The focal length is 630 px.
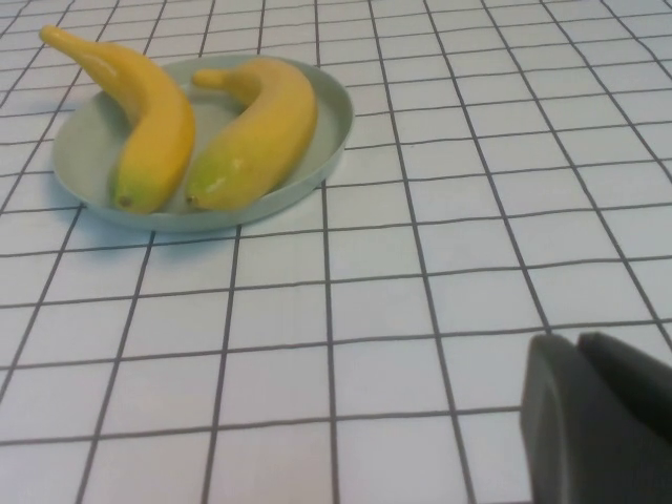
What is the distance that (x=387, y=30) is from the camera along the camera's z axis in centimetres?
52.7

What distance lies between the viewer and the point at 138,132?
0.344m

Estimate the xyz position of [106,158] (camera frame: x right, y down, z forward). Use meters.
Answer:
(-0.145, -0.068, 0.407)

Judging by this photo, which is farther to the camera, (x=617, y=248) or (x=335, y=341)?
(x=617, y=248)

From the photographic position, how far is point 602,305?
29.3 cm

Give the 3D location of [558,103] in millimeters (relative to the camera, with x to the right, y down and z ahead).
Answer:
(149, -108, 426)

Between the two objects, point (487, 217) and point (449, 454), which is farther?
point (487, 217)

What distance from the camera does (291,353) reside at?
28.4 cm

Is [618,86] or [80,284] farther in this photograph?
[618,86]

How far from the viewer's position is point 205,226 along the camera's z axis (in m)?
0.341

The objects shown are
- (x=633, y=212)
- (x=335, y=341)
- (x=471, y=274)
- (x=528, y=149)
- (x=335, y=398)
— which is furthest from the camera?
(x=528, y=149)

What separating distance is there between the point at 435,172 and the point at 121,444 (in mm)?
227

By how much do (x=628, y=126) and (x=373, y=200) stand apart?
17.2cm

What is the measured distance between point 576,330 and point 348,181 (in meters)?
0.158

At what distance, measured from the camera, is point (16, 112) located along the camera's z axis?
0.467 metres

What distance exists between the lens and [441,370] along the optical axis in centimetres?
27.1

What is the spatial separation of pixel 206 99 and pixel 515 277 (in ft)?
0.860

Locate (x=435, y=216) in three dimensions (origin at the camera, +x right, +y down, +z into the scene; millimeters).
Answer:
(55, -27, 348)

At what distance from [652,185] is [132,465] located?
0.301m

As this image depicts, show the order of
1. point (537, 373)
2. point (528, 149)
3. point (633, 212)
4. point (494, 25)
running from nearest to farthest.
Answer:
point (537, 373), point (633, 212), point (528, 149), point (494, 25)

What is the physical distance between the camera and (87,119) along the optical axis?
1.384 ft

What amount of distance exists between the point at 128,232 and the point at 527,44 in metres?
0.331

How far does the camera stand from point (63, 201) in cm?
38.1
